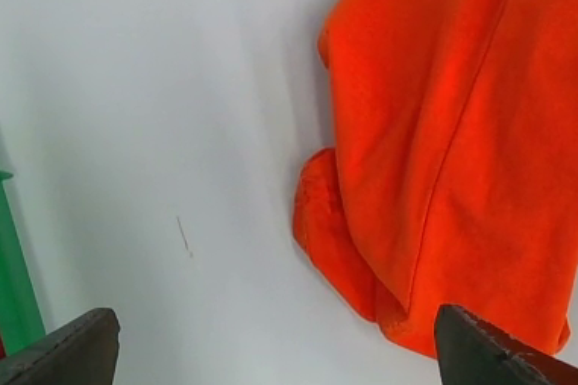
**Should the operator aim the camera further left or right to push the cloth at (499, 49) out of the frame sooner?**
Left

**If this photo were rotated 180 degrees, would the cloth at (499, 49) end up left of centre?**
Yes

